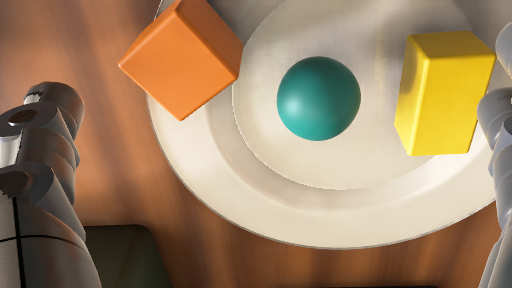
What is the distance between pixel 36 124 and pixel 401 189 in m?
0.208

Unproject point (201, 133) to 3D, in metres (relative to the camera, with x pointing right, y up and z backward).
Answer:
(-0.031, 0.006, -0.216)

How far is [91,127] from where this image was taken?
0.236 metres

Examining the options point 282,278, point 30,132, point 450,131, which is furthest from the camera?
point 282,278

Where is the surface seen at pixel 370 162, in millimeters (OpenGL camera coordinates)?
(71, -11, -238)

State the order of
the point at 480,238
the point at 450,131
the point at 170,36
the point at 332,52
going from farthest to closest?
the point at 480,238, the point at 332,52, the point at 450,131, the point at 170,36

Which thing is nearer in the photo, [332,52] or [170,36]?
[170,36]

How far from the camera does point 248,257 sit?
0.305m

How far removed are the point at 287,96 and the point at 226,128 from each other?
0.065m

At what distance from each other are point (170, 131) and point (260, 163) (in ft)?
0.195

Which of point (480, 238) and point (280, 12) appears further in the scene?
point (480, 238)

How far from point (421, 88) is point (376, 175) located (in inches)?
3.70

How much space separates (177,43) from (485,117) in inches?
4.26

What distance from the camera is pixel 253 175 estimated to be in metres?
0.238

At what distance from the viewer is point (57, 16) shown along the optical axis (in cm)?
19.5

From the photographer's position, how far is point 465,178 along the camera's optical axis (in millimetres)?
229

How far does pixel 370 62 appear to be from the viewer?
7.82 inches

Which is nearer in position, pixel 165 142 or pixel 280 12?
pixel 280 12

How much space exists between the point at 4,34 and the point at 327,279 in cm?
28.1

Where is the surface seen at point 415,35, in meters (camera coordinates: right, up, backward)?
(0.071, 0.048, -0.171)

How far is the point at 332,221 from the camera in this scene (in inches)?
10.02

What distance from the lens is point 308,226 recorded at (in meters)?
0.257

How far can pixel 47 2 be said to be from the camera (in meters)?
0.191
